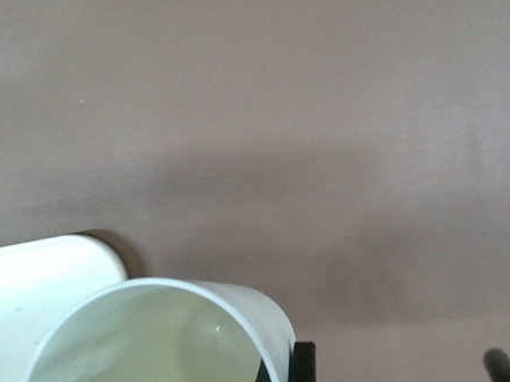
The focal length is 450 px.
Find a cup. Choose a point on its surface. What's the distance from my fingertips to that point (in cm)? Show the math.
Where the fingertips would meet: at (290, 365), depth ≈ 16.4 cm
Cup: at (149, 342), depth ≈ 17.5 cm
Forward = object depth - fingertip depth = 17.5 - 16.4 = 1.1 cm
Right of the fingertips ≈ -5.7 cm
Down from the fingertips ≈ -0.5 cm
Total distance = √(forward² + right² + down²) = √(1.1² + (-5.7)² + (-0.5)²) = 5.8 cm
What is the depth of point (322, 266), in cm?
27.9
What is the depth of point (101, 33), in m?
0.274
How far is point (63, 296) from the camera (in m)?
0.289
